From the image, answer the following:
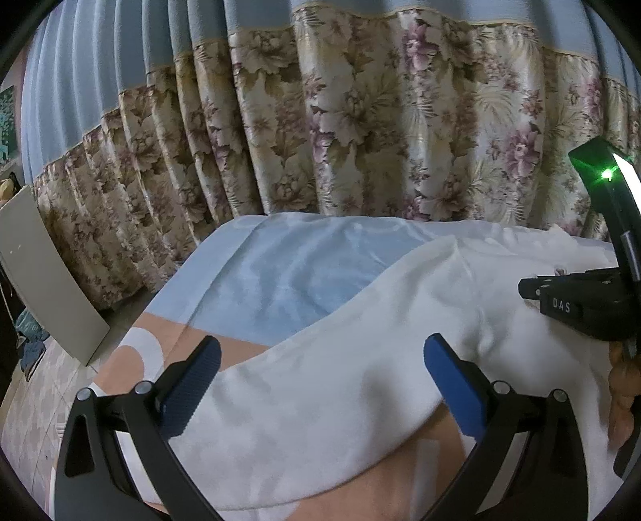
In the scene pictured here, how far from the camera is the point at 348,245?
315mm

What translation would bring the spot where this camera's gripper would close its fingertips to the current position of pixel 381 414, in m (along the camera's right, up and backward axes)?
(0.043, -0.073, -0.017)

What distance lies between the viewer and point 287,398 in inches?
6.55

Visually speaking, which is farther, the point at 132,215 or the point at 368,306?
the point at 132,215

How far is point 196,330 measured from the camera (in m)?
0.23

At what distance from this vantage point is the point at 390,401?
0.15 m

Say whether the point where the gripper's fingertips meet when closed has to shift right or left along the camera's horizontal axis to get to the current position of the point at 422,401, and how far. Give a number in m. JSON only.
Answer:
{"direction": "right", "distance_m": 0.069}

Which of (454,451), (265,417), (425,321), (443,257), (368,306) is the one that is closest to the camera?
(454,451)

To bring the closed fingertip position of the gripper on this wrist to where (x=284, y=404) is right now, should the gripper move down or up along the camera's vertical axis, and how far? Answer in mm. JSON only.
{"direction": "down", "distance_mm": 71}

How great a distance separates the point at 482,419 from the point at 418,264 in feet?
0.70

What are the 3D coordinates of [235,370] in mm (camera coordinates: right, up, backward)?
(-73, -92, -189)

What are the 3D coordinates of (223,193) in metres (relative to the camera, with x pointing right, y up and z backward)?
(-0.261, 0.186, -0.605)

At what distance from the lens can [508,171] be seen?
395mm

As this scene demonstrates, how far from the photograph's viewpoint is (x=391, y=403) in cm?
15.3

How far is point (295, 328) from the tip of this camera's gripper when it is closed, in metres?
0.10

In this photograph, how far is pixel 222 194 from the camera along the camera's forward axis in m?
0.60

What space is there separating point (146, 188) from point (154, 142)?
0.495 ft

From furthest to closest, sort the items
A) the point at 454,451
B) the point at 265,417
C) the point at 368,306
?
the point at 368,306
the point at 265,417
the point at 454,451

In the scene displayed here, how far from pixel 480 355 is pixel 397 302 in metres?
0.10

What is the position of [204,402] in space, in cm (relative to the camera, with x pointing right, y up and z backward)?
(-9.7, -11.5, -16.4)

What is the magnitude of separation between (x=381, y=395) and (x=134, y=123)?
2.862 ft

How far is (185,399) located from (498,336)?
23.2 centimetres

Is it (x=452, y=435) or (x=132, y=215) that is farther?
(x=132, y=215)

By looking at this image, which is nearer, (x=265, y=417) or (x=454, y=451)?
(x=454, y=451)

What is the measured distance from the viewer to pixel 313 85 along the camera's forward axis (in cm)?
37.7

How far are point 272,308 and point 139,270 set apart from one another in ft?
3.99

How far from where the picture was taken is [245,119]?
47.3 centimetres
